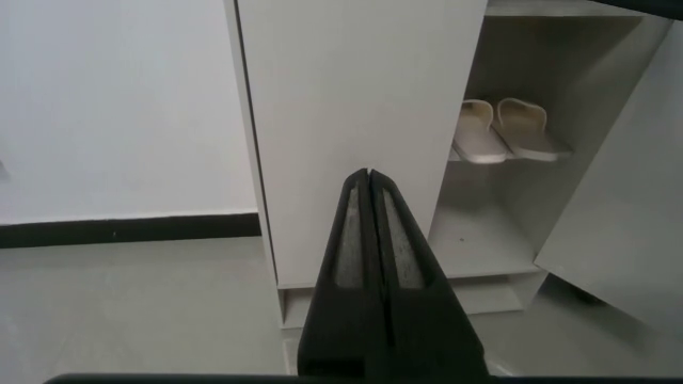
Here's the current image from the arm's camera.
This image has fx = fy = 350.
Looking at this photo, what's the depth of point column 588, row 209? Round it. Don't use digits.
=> Fifty-six centimetres
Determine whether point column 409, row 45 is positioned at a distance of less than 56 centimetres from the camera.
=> Yep
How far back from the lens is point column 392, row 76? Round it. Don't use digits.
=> Thirty-nine centimetres
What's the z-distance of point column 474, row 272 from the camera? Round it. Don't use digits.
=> Sixty-eight centimetres
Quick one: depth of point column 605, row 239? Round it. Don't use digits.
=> Fifty-seven centimetres
